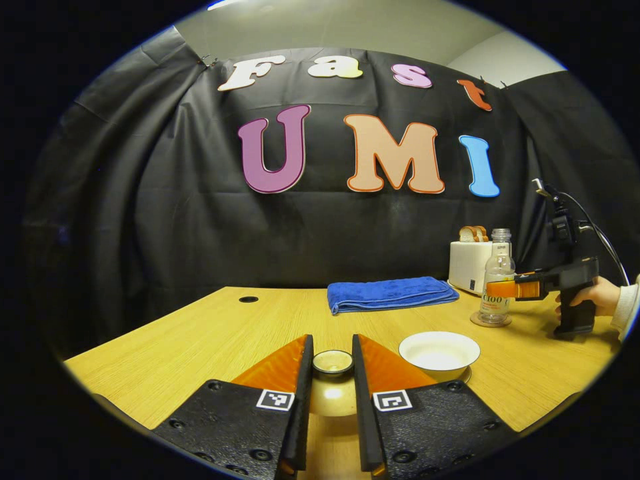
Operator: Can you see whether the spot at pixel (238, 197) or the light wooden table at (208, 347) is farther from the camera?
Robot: the spot at pixel (238, 197)
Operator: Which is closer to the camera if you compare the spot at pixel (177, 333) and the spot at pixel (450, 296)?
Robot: the spot at pixel (177, 333)
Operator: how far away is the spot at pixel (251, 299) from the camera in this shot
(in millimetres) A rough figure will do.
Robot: approximately 539mm
